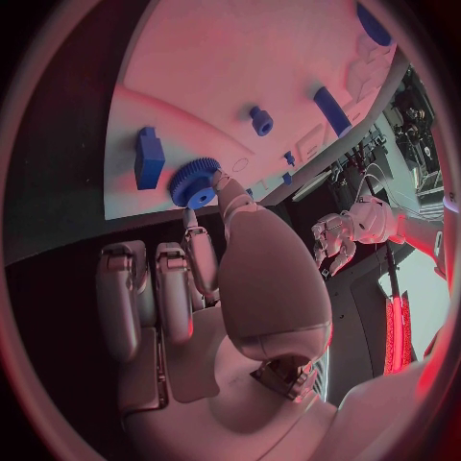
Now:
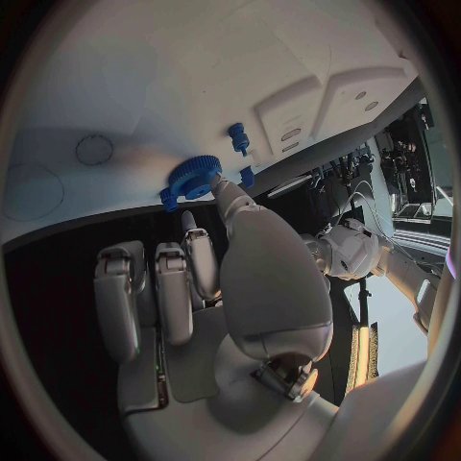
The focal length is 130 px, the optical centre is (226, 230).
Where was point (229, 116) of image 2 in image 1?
[286, 149]
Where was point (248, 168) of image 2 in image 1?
[287, 172]
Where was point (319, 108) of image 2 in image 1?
[324, 133]
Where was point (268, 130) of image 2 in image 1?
[301, 151]
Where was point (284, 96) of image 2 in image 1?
[308, 136]
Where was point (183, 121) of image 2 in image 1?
[271, 153]
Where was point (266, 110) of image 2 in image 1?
[301, 144]
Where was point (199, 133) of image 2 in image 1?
[274, 157]
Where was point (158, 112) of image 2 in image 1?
[267, 151]
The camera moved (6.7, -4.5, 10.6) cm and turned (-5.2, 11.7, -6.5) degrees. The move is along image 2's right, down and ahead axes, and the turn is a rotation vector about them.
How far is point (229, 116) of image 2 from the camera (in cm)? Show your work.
Match in image 1: (286, 149)
Lens distortion: too large to triangulate
Depth ≈ 7.8 cm
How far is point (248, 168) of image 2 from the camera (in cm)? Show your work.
Match in image 1: (287, 172)
Lens distortion: too large to triangulate
Depth ≈ 18.8 cm
